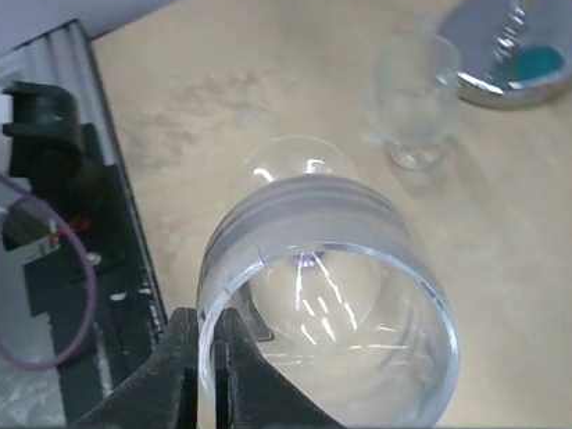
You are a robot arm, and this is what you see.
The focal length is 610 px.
Between point (515, 265) and point (281, 140), which is further from where the shot was taken? point (281, 140)
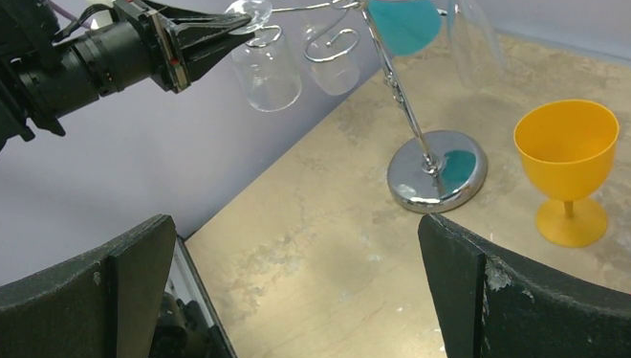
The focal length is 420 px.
Between point (563, 335) and point (624, 153), which is further from where the shot was taken? point (624, 153)
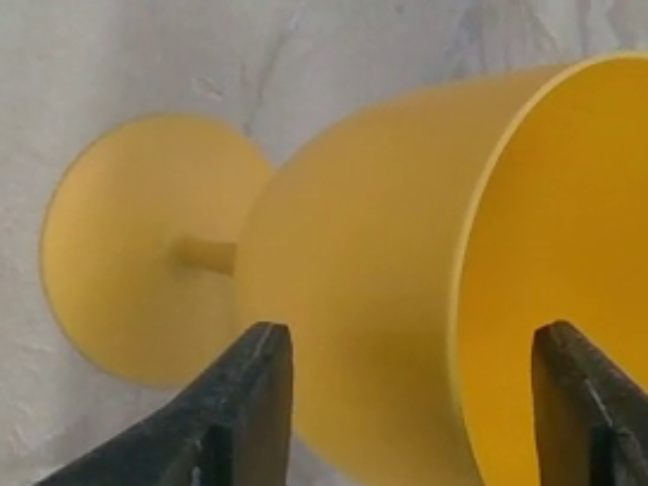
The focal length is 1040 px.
Between point (20, 430) and point (241, 365), which is further from where the shot was taken? point (20, 430)
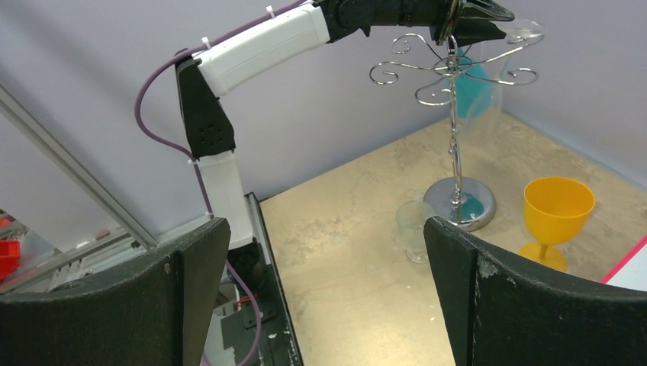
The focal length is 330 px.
Between point (419, 255) and point (106, 239), which is further from where the shot was taken? point (106, 239)
